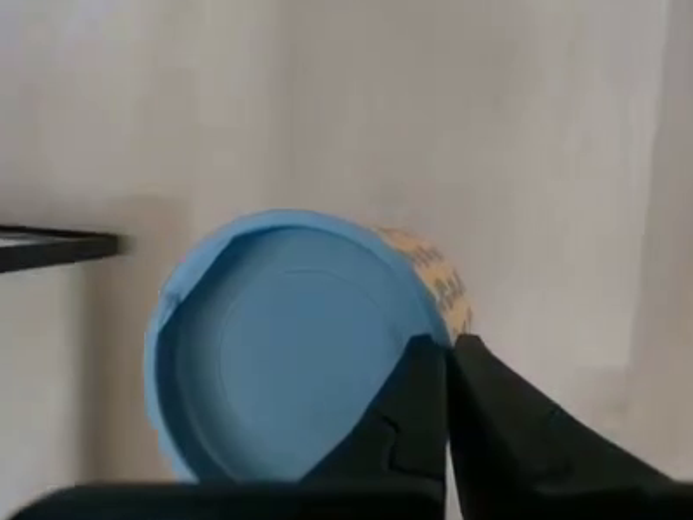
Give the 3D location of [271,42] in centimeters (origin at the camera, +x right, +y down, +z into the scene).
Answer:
(-3.8, -11.2, 29.3)

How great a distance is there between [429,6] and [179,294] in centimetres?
21.6

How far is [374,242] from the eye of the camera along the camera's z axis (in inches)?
4.36

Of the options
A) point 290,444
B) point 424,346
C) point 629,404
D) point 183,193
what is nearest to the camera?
point 424,346

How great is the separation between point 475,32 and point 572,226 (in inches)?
4.23

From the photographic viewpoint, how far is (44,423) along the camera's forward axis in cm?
28.9

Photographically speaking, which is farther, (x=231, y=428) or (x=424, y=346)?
(x=231, y=428)

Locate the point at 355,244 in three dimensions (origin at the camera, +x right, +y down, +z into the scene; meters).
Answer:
(0.002, -0.003, 0.116)

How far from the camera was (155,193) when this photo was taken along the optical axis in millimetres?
314

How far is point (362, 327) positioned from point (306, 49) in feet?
0.694

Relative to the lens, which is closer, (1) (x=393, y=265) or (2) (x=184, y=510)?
(2) (x=184, y=510)

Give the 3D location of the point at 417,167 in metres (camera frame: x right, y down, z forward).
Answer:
(0.037, -0.047, 0.284)

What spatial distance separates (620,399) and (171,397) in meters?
0.235

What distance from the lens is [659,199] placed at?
0.263 meters

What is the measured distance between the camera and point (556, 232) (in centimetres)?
27.4

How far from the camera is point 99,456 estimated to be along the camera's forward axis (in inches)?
13.15

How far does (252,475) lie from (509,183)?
0.201 metres

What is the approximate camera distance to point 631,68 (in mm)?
260

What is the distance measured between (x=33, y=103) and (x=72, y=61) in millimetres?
33

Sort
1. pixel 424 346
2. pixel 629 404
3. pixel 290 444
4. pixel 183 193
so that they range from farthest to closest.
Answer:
pixel 183 193 → pixel 629 404 → pixel 290 444 → pixel 424 346

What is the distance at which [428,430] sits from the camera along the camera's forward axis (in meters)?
0.067

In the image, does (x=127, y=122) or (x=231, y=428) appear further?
(x=127, y=122)

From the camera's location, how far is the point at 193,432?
0.129 metres
